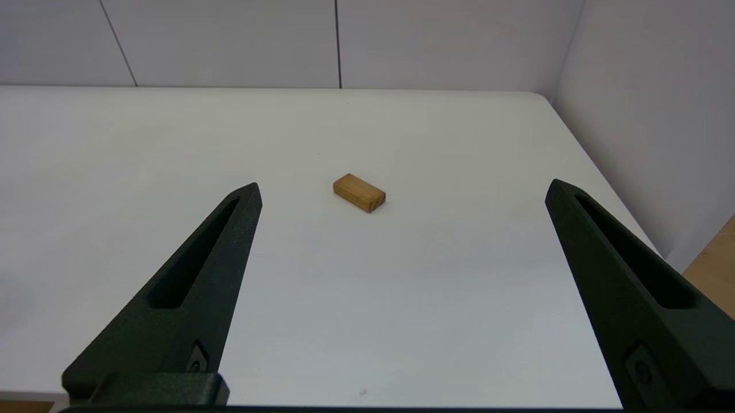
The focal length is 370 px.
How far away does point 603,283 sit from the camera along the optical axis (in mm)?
91

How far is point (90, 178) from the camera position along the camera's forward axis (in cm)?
47.4

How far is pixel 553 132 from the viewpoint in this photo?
559 millimetres

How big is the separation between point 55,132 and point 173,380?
69.8cm

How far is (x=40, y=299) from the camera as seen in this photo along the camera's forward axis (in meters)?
0.33

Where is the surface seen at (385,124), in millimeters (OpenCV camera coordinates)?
(26, -133, 582)

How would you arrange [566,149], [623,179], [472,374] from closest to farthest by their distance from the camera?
[472,374]
[623,179]
[566,149]

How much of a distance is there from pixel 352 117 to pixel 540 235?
1.134 ft

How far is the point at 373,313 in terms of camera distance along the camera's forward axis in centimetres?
31.4

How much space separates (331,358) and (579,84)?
0.55m

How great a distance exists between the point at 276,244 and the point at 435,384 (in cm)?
20.3

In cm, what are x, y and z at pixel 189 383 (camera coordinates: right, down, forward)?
(-2.9, 2.9, 6.0)

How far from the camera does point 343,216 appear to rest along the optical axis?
1.351 feet

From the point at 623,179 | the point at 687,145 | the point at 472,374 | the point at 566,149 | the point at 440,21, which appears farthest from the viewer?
the point at 440,21

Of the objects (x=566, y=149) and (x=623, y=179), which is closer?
(x=623, y=179)

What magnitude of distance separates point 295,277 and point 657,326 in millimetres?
303

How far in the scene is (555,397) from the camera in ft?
0.85

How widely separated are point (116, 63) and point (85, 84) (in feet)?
0.29

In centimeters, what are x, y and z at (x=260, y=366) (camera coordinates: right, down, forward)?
(-8.2, 11.9, 27.8)

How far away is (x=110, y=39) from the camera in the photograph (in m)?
0.62

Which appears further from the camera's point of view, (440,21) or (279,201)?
(440,21)

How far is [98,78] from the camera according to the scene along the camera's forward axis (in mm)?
672

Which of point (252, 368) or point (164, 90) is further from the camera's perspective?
point (164, 90)
